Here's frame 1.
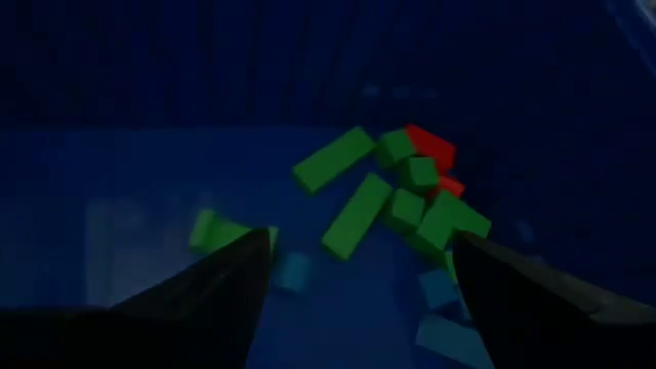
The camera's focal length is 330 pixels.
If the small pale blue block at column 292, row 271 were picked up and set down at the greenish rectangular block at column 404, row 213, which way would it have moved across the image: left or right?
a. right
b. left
a. right

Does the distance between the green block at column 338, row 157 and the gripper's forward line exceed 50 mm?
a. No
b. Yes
a. No

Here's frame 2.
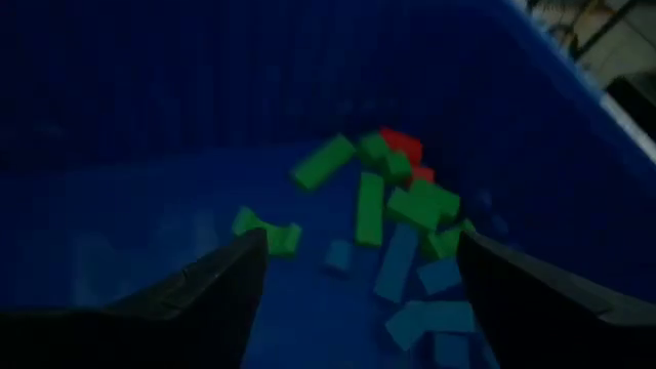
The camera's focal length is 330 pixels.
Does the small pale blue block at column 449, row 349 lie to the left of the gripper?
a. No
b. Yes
a. No

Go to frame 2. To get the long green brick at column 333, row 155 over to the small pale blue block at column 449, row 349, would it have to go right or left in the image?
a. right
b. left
a. right

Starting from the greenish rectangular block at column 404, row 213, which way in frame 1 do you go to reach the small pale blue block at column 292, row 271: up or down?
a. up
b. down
b. down

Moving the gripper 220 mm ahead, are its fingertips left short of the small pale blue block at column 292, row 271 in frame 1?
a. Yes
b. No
b. No

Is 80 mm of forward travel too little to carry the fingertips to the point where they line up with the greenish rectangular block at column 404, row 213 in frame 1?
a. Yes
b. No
a. Yes

